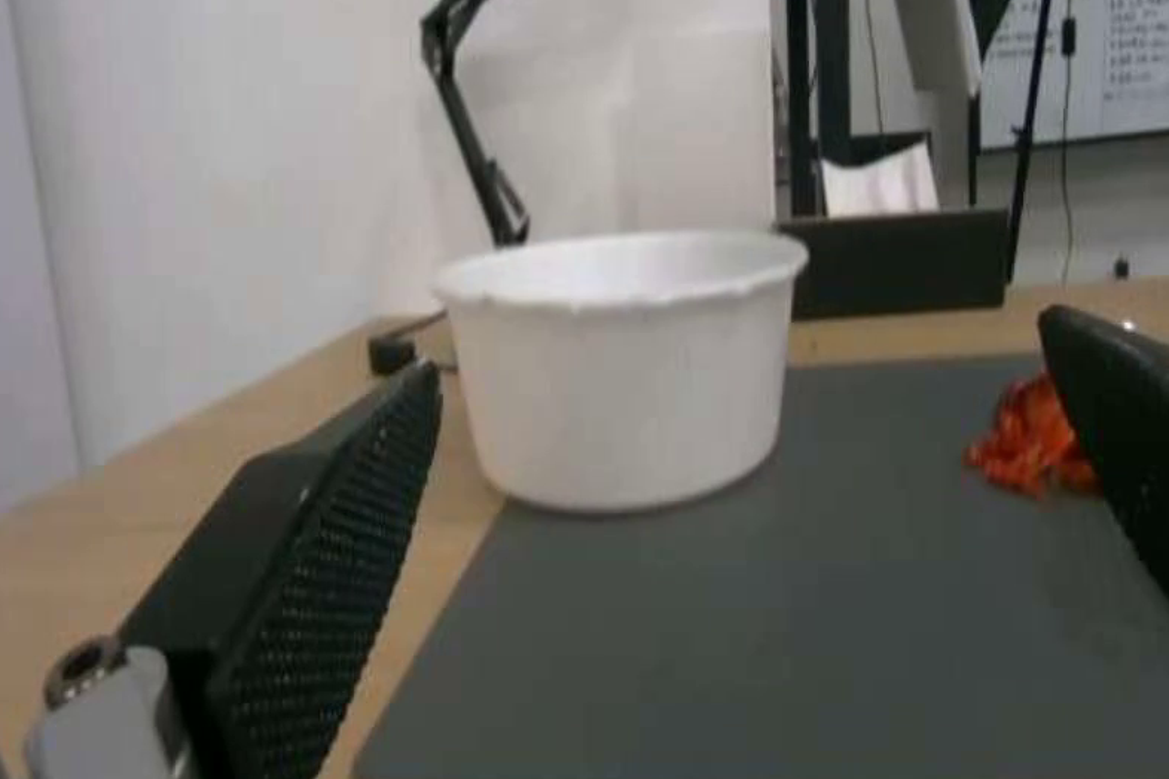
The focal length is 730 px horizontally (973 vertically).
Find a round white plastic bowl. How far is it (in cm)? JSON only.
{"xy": [617, 356], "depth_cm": 36.6}
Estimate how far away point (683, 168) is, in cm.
83.9
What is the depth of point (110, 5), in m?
0.893
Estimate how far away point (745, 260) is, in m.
0.525
